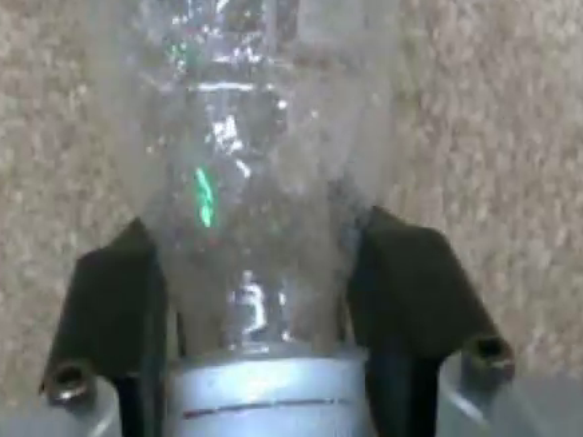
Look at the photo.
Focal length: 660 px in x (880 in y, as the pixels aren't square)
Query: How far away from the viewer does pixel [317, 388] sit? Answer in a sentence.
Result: The distance from the camera to pixel [317, 388] is 4.0in.
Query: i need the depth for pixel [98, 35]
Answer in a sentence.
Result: Pixel [98, 35] is at a depth of 4.3in.
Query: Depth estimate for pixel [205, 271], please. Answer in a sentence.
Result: In this image, the depth of pixel [205, 271] is roughly 4.1in.
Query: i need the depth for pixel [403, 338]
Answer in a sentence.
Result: Along the camera's viewing axis, pixel [403, 338] is 3.7in out.
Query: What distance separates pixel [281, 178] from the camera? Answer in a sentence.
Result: In this image, the depth of pixel [281, 178] is roughly 4.1in.
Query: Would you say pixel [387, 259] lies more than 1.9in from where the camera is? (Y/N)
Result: Y.
